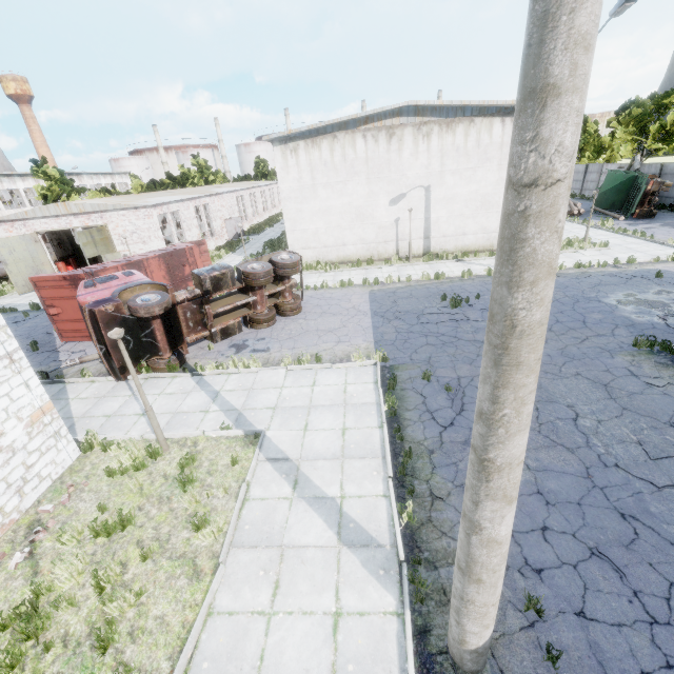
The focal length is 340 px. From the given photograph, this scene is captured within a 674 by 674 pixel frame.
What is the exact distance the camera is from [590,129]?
43.9 m

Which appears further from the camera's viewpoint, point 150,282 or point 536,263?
point 150,282

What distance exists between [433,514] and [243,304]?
38.1 feet

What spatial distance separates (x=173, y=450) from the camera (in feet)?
27.9

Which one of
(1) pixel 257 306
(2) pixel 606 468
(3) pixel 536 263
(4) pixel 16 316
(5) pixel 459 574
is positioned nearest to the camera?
(3) pixel 536 263

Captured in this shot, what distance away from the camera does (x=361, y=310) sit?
1570 centimetres

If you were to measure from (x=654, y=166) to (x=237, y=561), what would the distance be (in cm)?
4524

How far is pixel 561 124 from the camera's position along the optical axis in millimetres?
1731

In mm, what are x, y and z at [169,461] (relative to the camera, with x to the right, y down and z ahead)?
(-4069, 3023, 8164)

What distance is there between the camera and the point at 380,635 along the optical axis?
4.75 m

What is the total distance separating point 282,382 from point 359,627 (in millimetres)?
6807

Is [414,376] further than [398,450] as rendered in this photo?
Yes

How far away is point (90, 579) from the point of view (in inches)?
229

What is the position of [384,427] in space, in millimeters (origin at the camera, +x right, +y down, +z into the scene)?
(1183, 2223, 8320)

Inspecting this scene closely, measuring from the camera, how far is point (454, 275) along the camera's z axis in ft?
61.5

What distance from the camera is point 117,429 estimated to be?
948cm

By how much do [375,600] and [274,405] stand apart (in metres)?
5.58

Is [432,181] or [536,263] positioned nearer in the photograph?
[536,263]

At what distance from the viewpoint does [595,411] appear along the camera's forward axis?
831 cm

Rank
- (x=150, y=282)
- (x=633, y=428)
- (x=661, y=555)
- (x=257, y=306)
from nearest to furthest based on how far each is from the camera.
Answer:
1. (x=661, y=555)
2. (x=633, y=428)
3. (x=150, y=282)
4. (x=257, y=306)

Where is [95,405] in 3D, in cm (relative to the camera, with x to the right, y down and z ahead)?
(-763, 218, 1064)

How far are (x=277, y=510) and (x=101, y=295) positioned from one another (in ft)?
30.3

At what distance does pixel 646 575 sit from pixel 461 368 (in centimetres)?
614
